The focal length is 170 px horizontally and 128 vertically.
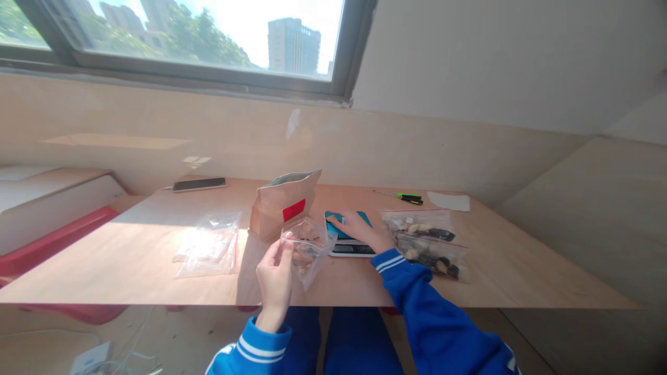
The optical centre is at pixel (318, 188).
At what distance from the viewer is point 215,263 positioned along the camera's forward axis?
1.147 ft

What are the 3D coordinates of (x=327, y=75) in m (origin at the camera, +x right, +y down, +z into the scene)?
(0.024, -0.423, 0.468)

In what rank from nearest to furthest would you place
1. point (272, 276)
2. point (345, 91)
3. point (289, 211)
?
point (272, 276) < point (289, 211) < point (345, 91)

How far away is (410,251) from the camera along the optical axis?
0.39 metres

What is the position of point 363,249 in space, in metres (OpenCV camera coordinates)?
(0.109, 0.198, 0.407)

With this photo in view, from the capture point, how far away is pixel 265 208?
337mm

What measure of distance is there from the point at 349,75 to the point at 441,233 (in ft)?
1.98

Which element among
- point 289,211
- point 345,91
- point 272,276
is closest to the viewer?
point 272,276

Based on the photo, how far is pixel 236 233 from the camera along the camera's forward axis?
1.388 feet

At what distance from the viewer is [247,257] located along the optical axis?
0.37 meters

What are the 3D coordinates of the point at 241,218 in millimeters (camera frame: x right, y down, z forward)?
(-217, 113, 469)

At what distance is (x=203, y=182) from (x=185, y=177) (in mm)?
141

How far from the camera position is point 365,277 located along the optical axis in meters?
0.36

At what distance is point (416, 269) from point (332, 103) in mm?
587

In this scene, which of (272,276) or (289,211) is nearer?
(272,276)

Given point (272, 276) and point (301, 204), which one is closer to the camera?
point (272, 276)

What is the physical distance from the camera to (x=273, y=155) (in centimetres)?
74.0

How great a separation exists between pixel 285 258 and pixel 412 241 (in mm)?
322

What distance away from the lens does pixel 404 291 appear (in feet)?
0.86

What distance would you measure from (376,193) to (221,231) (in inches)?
22.24

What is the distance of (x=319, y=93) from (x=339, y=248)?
57.6cm

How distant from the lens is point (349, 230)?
37.6cm
